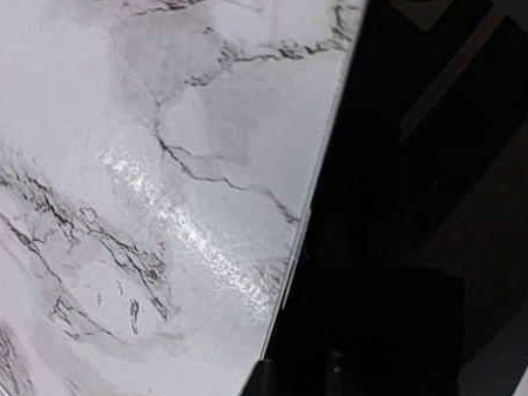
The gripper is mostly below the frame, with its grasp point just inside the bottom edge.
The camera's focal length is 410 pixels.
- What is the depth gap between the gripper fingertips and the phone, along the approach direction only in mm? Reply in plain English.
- The phone is 28 millimetres ahead.
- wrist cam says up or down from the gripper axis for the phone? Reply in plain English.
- I'd say up.
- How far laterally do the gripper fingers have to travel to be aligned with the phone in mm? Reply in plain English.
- 42 millimetres to the right or so.
